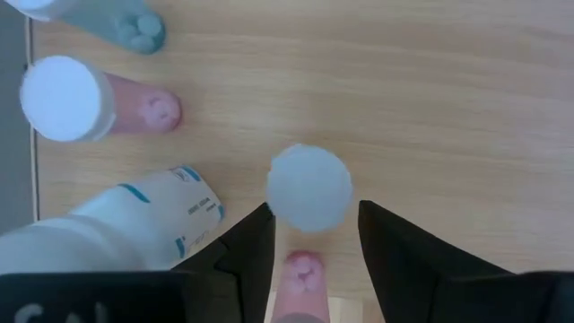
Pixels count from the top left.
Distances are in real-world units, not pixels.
- Next, the distance between pixel (116, 138) and pixel (394, 100).
- Straight line: 144mm.
- how far away is pixel (394, 100) from the camera in this shot
- Close to 140mm.
- Depth estimate for pixel (560, 248), please.
- Maybe 142mm.
- Given pixel (51, 250) and pixel (116, 138), return the one farther from the camera.
- Pixel (116, 138).
- quick q: pixel (372, 210) farther from cam than pixel (213, 59)?
- no
- Find the distance between pixel (317, 172) and the camera.
- Looks like 85mm.
